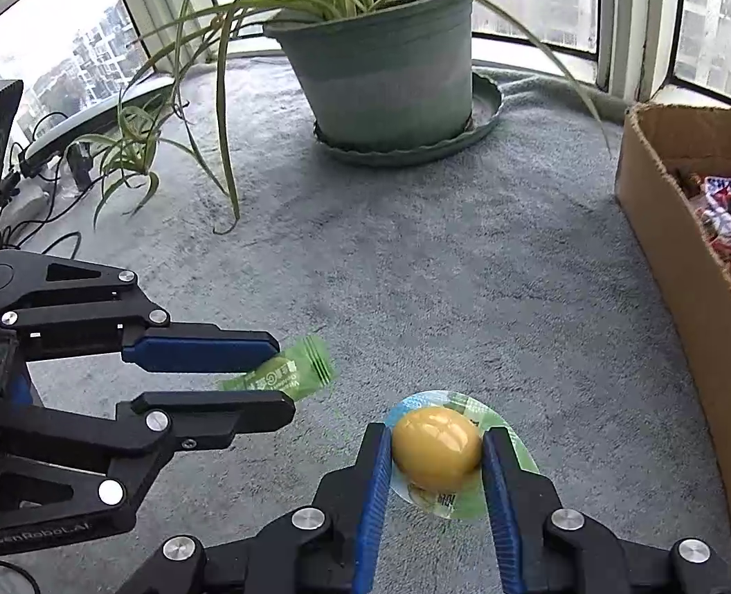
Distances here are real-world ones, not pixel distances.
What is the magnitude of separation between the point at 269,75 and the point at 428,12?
0.36 meters

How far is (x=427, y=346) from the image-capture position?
201 millimetres

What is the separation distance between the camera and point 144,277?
30.3 cm

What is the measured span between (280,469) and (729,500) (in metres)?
0.20

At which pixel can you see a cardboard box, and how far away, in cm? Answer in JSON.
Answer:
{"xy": [706, 336], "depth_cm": 13.3}

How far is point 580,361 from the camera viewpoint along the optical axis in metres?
0.17

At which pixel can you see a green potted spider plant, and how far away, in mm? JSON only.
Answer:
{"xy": [387, 73], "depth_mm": 240}

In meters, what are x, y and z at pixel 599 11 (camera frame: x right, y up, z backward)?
(0.182, 0.249, -0.261)

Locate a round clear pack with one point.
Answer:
(436,442)

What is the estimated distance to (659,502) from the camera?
0.412 ft

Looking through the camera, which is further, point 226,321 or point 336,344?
point 226,321

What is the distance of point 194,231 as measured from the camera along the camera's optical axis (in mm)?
317

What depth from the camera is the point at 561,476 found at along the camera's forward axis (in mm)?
146

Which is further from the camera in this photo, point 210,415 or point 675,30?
point 675,30

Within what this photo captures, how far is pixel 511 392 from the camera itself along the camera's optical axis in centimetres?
17.5

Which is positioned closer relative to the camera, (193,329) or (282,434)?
(193,329)

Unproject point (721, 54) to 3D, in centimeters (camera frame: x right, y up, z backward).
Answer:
(27.8, 21.3, -21.5)

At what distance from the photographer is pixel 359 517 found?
80 millimetres

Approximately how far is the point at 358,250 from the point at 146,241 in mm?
205

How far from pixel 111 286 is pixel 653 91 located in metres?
0.39
